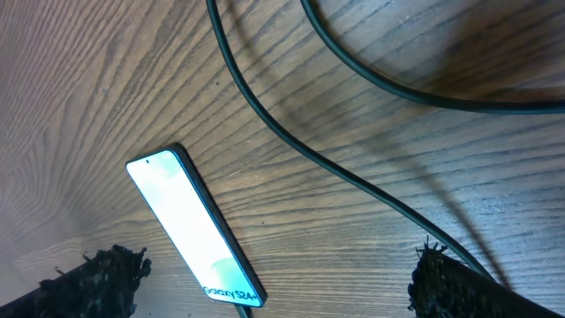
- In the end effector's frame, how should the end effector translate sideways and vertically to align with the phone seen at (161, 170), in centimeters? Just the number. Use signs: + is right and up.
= -9.3, -3.1
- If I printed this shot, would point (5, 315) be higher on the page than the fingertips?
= no
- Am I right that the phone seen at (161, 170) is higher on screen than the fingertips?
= yes
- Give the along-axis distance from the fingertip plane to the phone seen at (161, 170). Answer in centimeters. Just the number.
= 12.7
